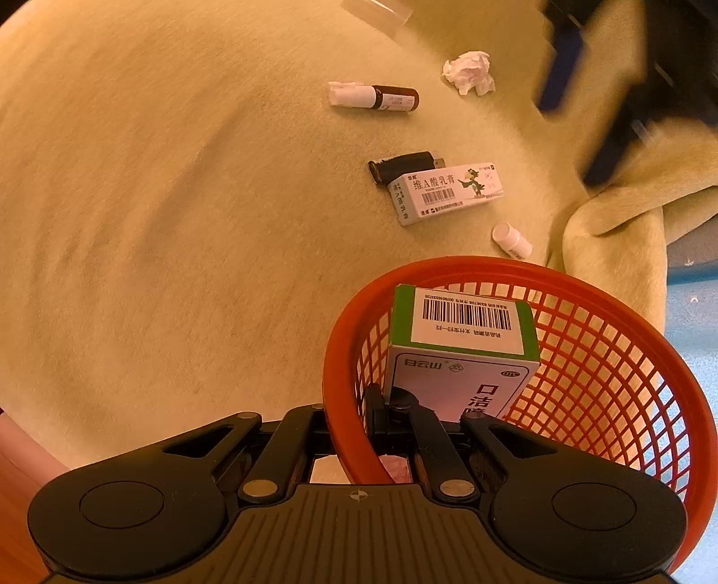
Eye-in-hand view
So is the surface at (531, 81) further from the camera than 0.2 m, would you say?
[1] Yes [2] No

[1] Yes

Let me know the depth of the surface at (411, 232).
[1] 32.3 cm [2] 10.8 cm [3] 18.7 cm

[1] 32.3 cm

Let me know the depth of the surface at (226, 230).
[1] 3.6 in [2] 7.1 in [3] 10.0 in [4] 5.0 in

[3] 10.0 in

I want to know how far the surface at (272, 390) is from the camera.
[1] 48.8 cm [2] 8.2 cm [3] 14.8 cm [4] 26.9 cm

[4] 26.9 cm

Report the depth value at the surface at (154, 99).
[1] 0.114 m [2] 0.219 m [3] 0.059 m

[2] 0.219 m

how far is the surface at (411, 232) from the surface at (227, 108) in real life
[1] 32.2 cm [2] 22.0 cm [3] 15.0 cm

[2] 22.0 cm

